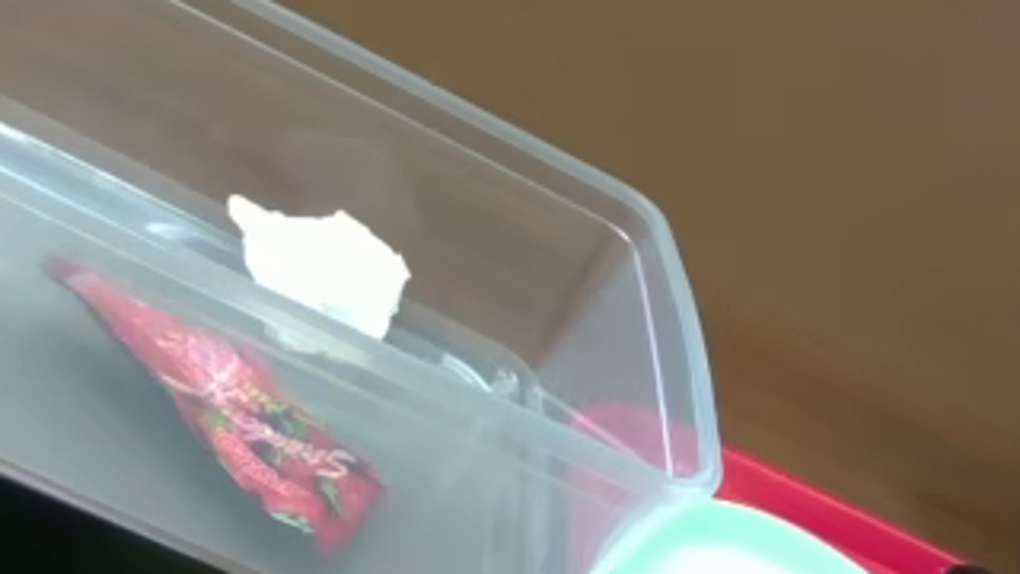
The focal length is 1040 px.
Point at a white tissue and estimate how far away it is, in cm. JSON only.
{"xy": [320, 263], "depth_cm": 37.7}
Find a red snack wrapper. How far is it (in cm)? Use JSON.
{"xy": [291, 470], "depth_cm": 28.2}
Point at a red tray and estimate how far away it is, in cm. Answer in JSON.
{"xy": [910, 566], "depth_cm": 47.8}
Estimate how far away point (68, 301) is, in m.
0.259
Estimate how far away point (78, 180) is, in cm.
41.3
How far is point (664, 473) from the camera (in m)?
0.260
